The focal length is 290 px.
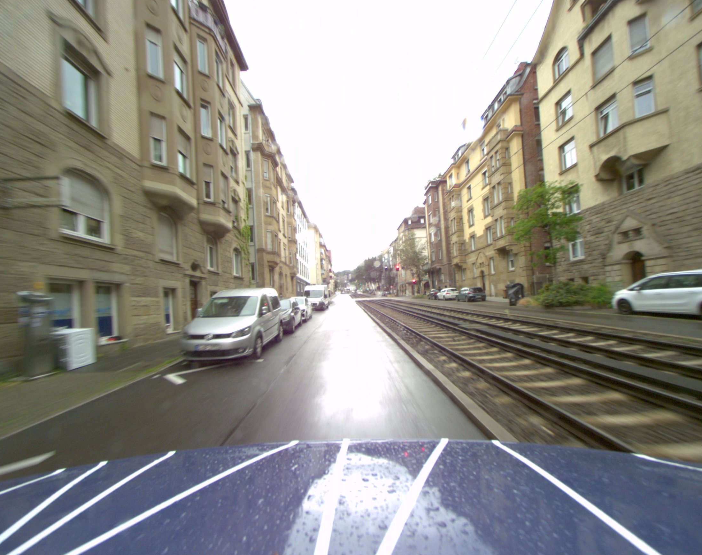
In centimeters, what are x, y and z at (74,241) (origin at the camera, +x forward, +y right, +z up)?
(740, -709, 90)

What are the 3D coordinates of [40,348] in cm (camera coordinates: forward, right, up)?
(577, -636, -145)

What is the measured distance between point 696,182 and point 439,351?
52.5ft

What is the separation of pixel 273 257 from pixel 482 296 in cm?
1952

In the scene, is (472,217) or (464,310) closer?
(464,310)

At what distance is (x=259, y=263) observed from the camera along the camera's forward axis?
2493 cm

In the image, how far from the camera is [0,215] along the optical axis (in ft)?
19.0

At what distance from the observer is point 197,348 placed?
6.18m

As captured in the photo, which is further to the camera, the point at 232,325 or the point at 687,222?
the point at 687,222

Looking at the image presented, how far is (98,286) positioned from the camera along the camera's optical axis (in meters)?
8.02

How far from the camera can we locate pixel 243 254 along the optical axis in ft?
64.2

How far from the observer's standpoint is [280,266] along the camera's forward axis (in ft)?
100

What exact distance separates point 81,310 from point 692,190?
24074 mm

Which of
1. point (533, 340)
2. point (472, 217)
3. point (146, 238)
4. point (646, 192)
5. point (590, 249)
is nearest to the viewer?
point (533, 340)

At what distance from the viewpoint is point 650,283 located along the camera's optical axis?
11.2 m

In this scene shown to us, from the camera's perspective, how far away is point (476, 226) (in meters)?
35.8

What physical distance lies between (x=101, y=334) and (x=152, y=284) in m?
2.48

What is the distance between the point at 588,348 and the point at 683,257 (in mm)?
13199

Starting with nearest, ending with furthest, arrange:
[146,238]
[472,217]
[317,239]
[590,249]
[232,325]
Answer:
1. [232,325]
2. [146,238]
3. [590,249]
4. [472,217]
5. [317,239]

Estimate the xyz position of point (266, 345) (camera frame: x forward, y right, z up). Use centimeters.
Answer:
(780, -233, -187)

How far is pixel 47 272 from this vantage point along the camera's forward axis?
21.7ft

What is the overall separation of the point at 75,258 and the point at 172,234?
4858 millimetres

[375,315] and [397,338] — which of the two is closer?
[397,338]
